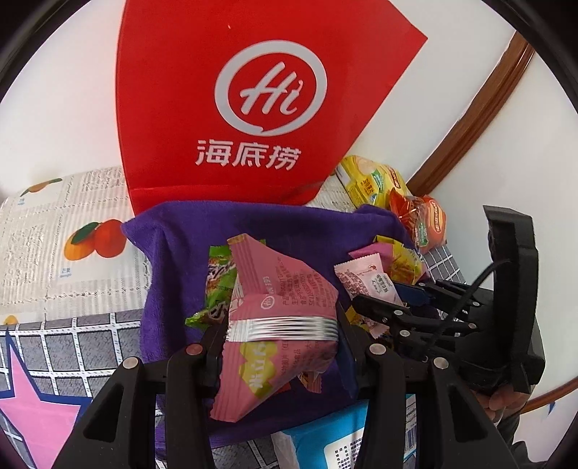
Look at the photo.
Q: Say the depth of the spot at 430,341. Report lengths in inches. No need to be exact.
A: The camera is 4 inches from the spot at 430,341.
Q: Could you estimate how far the spot at 165,111 is from the camera? Report lengths in inches. No need to be exact.
A: 5 inches from the camera.
Q: How much is the distance from the spot at 319,95 to the spot at 440,328? Report lengths in inches. No need to be exact.
A: Straight line: 7 inches.
Q: How distant is the spot at 125,338 from the spot at 283,318? Report lengths in inches. No need to be exact.
A: Around 6 inches, point to point.
Q: Nearer to camera: the spot at 458,224, or the spot at 125,338?
A: It looks like the spot at 125,338 is nearer.
